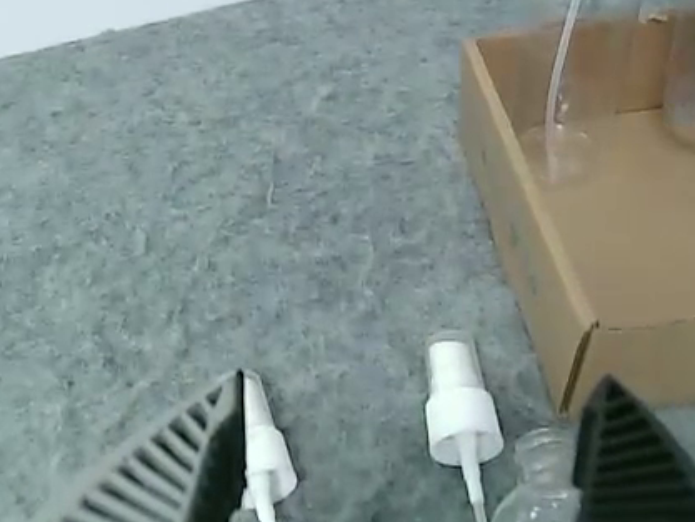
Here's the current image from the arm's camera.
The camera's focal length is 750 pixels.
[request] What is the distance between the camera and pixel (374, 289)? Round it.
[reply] Roughly 13 inches.
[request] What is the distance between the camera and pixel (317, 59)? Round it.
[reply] Roughly 18 inches.
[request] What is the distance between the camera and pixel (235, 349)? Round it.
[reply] Roughly 12 inches.
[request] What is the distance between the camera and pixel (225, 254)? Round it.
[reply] Roughly 14 inches.
